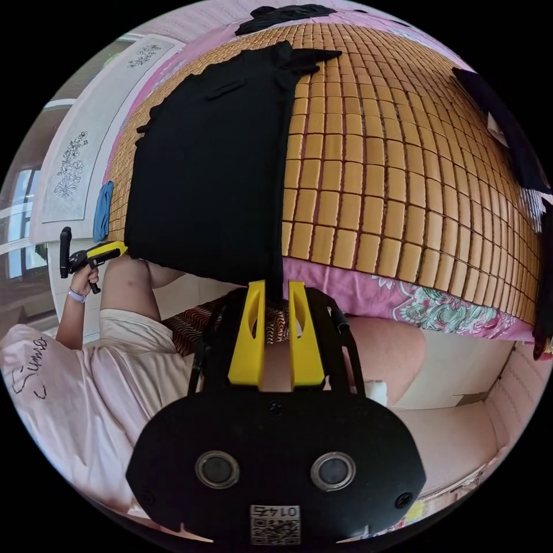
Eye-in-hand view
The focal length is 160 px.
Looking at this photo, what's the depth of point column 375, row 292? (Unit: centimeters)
14.1
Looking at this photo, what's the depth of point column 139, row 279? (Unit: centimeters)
36.0
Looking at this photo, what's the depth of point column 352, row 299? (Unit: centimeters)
15.7
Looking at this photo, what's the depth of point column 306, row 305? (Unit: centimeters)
9.1
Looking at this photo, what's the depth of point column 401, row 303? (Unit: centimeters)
13.5
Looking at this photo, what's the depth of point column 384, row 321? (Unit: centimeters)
16.0
